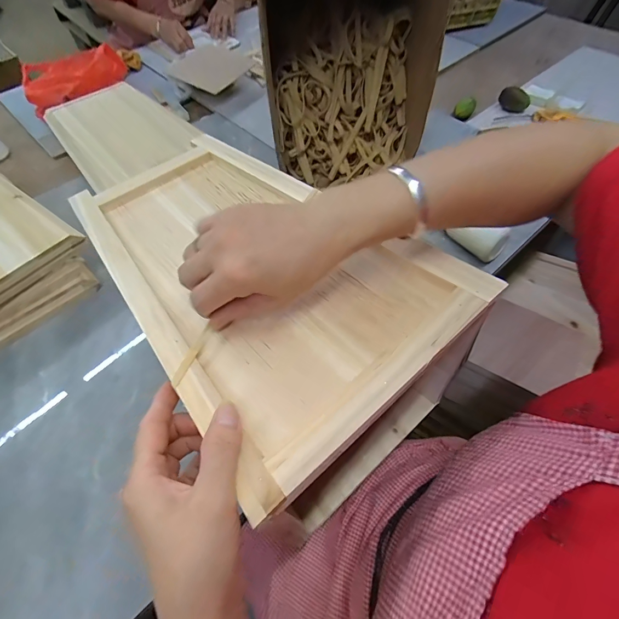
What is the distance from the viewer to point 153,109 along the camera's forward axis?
74.8 centimetres

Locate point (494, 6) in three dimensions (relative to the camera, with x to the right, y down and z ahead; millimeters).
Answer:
(576, -944, 1111)

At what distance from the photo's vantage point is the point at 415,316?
0.962 feet

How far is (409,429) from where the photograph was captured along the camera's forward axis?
46.3cm

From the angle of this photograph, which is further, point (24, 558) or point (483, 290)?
point (24, 558)

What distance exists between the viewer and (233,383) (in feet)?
0.892

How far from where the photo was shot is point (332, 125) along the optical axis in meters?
0.692

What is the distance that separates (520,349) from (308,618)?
1.794 feet

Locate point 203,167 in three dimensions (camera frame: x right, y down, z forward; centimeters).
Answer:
(-14.2, -18.9, 47.7)

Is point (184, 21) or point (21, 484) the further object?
point (184, 21)

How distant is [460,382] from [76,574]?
69.3 centimetres

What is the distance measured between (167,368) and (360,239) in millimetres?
179

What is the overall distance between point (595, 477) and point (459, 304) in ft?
0.451

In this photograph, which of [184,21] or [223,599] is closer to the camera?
[223,599]

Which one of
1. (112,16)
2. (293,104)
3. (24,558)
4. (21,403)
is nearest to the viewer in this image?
(24,558)

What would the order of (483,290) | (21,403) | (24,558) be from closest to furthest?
(483,290), (24,558), (21,403)

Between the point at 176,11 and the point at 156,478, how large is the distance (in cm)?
144.4

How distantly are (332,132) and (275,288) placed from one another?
1.817 feet

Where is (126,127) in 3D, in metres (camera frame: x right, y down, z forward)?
(-0.372, -0.369, 0.725)

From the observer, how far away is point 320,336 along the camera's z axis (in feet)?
0.967

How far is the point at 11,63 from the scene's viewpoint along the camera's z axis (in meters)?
1.818

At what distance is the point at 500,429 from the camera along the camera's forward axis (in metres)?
0.290

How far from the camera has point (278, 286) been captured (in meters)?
0.263
